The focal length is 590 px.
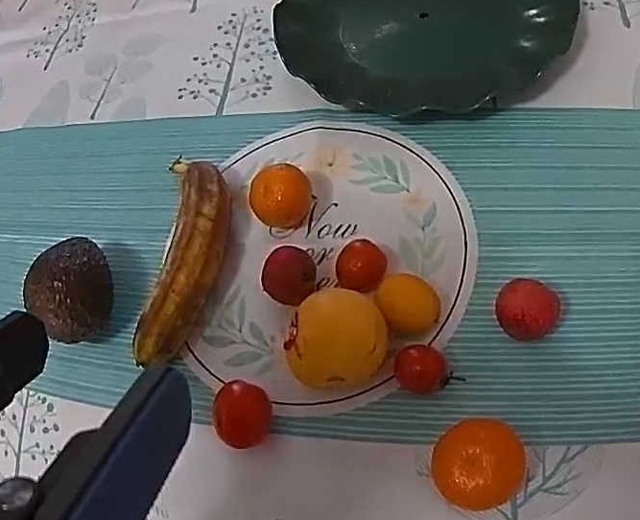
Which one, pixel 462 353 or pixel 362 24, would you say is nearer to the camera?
pixel 462 353

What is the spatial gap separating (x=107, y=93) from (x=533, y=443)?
1.443ft

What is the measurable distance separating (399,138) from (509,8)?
0.496 feet

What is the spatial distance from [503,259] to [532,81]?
0.411 feet

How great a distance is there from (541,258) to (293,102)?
0.714ft

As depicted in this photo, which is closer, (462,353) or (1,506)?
(1,506)

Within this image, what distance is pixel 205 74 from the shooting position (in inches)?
18.46

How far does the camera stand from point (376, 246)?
33.5cm

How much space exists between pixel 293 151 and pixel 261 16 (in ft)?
0.535

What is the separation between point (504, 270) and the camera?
33.1cm

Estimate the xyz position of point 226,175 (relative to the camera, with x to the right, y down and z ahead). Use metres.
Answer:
(-0.067, -0.059, 0.412)

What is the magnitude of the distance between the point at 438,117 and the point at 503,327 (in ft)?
0.541

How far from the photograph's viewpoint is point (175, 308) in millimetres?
338

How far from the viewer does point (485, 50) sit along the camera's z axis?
1.324 ft

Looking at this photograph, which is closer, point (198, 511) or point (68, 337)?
point (198, 511)

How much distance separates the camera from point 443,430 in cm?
29.9

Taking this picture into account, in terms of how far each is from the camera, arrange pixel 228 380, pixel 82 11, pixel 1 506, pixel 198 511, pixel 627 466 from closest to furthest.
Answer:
pixel 1 506 → pixel 627 466 → pixel 198 511 → pixel 228 380 → pixel 82 11

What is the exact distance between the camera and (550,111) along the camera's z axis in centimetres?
37.3

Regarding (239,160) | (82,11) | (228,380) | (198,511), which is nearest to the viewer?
(198,511)

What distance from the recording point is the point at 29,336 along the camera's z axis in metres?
0.144

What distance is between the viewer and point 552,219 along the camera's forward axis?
33.8 cm

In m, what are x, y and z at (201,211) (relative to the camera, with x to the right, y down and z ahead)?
(-0.074, -0.029, 0.359)

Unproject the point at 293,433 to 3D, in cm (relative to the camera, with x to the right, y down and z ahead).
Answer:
(-1.7, 9.7, 31.8)
